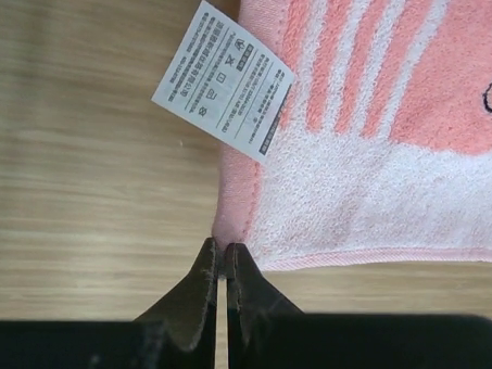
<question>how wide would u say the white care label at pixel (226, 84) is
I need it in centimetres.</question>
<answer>4.4 centimetres</answer>
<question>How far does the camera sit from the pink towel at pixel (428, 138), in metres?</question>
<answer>0.197 metres</answer>
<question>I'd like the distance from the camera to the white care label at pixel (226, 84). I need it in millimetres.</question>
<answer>146 millimetres</answer>
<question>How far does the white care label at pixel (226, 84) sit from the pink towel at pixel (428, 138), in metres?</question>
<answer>0.106 metres</answer>
